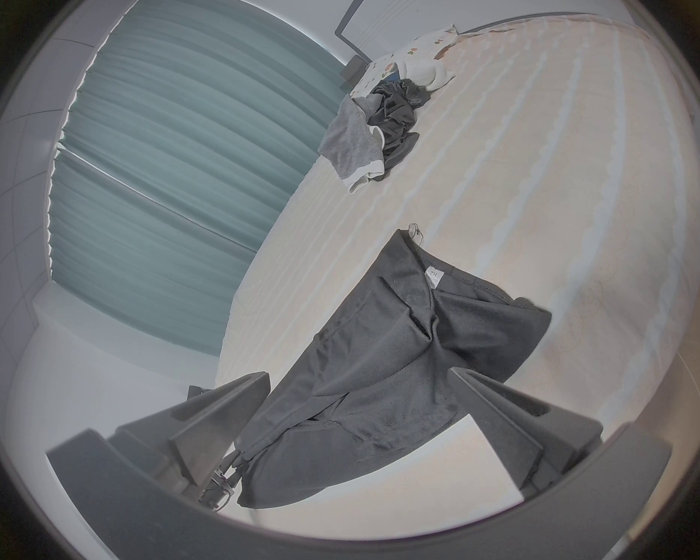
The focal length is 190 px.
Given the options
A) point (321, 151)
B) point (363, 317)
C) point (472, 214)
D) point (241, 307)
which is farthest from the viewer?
point (241, 307)

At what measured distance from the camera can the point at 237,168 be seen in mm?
1235

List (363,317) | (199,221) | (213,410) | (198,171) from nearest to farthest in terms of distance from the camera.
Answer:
(213,410), (363,317), (198,171), (199,221)

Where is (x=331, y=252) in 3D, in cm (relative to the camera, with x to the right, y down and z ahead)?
(-3.7, -5.5, 38.9)

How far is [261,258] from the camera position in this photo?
3.517 feet

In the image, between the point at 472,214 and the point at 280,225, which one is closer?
the point at 472,214

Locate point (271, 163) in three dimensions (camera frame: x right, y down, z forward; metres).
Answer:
(-0.608, -0.899, 1.305)

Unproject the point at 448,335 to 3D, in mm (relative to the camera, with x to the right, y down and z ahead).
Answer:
(81, 46, 146)

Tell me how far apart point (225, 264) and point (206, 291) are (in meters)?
0.39

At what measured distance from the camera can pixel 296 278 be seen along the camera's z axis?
479mm

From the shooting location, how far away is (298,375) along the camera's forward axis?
289 millimetres

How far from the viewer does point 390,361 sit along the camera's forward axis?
0.530ft

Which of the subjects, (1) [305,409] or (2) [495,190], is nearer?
(2) [495,190]

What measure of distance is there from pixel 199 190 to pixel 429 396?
6.002 feet

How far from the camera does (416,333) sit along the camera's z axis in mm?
144

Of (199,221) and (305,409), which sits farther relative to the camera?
(199,221)

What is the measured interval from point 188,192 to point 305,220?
1.34 m

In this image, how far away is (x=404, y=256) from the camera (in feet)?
0.70

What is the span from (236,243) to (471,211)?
1.80 m

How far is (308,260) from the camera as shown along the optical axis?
46.9 centimetres

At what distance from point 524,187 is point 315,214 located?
1.763 ft

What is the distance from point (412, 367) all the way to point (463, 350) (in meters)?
0.04

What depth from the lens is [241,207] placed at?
4.650 ft
